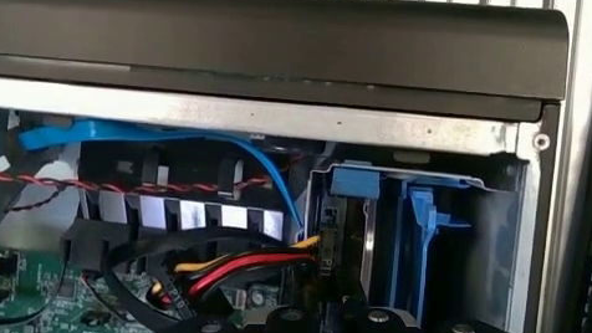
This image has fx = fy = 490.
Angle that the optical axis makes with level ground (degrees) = 85°
